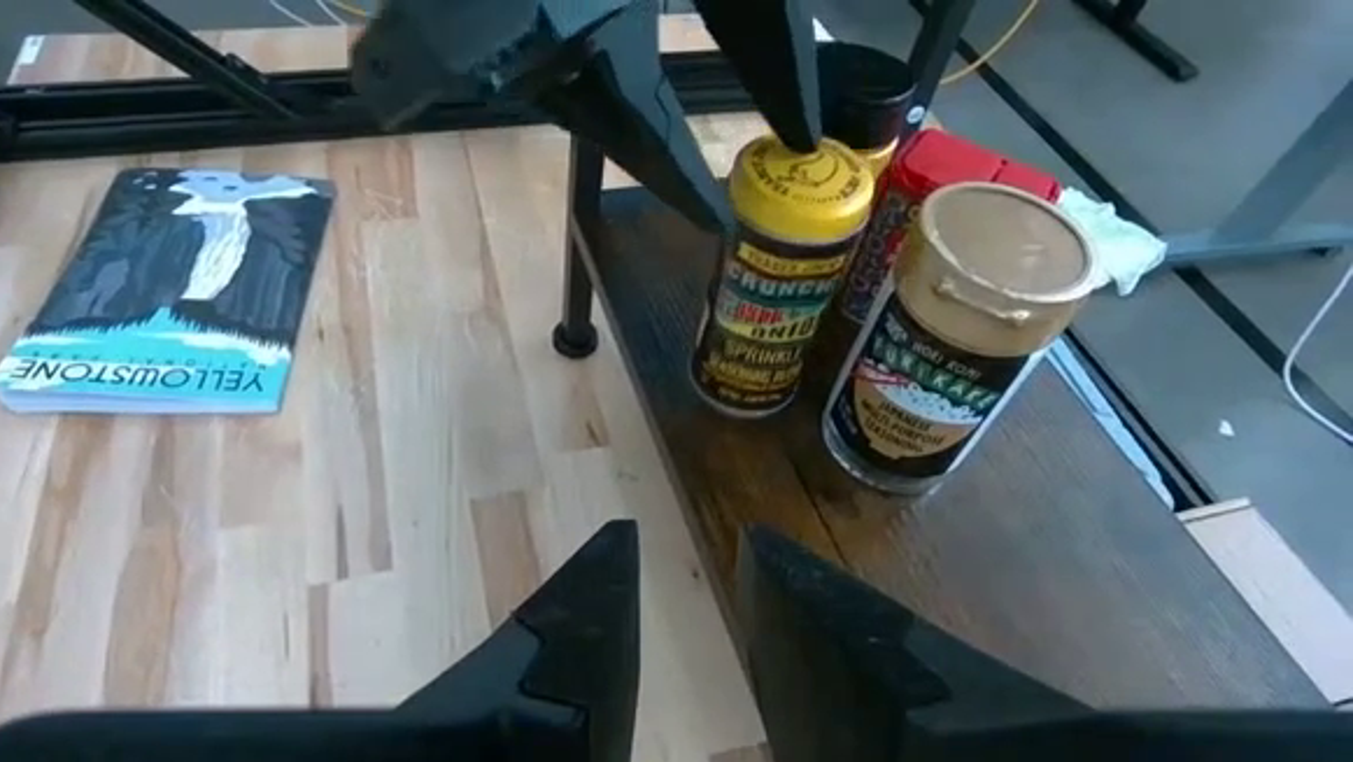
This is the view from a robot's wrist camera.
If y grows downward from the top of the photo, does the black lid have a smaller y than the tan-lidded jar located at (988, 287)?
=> Yes
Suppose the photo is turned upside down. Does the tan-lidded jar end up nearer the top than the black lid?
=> Yes
